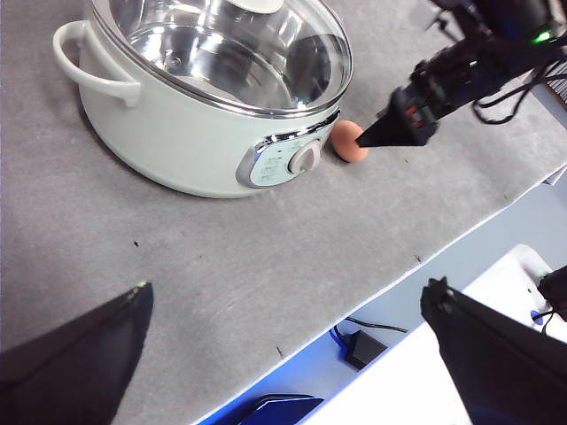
[request] Which way is the pot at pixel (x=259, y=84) from the fingertips, left or right, and how far? I need it in m. Just the number. Count right as positive.
[reply] -0.035
[request] Are my finger tips less than 0.1 m off from the round knob at pixel (x=306, y=159)?
[reply] no
[request] Is the egg beyond where the jaws end up after a 0.86 m advance along their pointing direction?
[reply] no
[request] Relative to the hand, does the egg fall on the left or right?
[reply] right
[request] After going 0.2 m forward, am I still short of the pot?
[reply] yes
[request] Vertically, in the gripper's view, how far is the pot from the jaws' center line? I need it in m. Just the number. Positive means up.
[reply] 0.049
